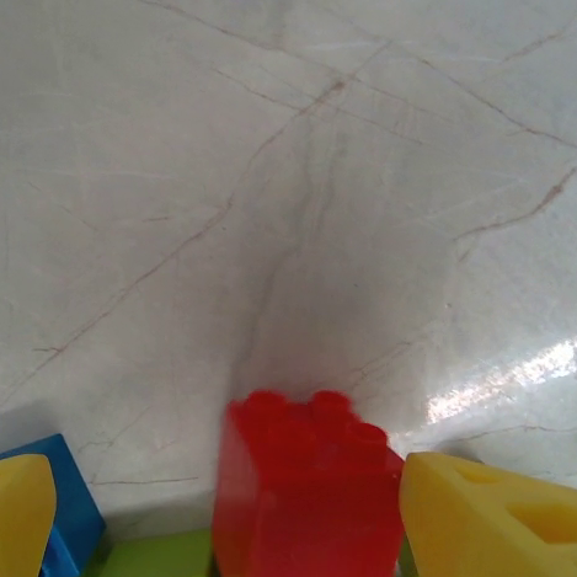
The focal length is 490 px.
Printed on a clear overhead transparency and flipped over, which side of the blue lego at [69, 505] would the red lego at [309, 492] show up on, right or left? left
Trading the positions of the red lego at [309, 492] and the lime green lego at [150, 564], which of them, the red lego at [309, 492] or the lime green lego at [150, 564], moves to the right? the lime green lego
After turning this image 90 degrees to the right, is the lime green lego at [150, 564] in the top or bottom half? top
A puck slides from the blue lego at [69, 505] horizontally toward the left border of the image. Will it go over the image's central vertical line? no
